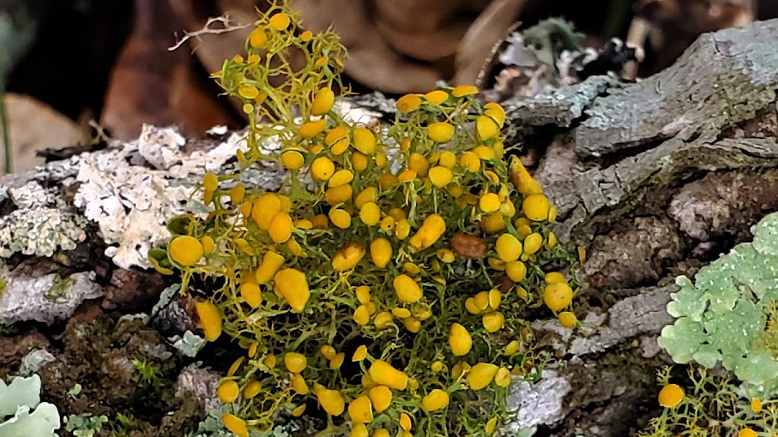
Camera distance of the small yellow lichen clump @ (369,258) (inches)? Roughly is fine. The estimated depth of the small yellow lichen clump @ (369,258) from the camera is 4 in.
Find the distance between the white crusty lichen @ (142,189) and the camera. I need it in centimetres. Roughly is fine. The range from the camera to the white crusty lichen @ (142,189) is 10 cm.
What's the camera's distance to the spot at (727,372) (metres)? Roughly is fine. The camera sees the spot at (727,372) at a depth of 0.10 m.
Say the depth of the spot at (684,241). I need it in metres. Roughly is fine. Measured from the camera, the spot at (684,241) is 0.10 m away.
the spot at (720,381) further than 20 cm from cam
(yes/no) No.
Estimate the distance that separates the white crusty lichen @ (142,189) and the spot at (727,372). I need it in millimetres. A straight line from the white crusty lichen @ (142,189) to the spot at (727,372) would be 48 mm long.
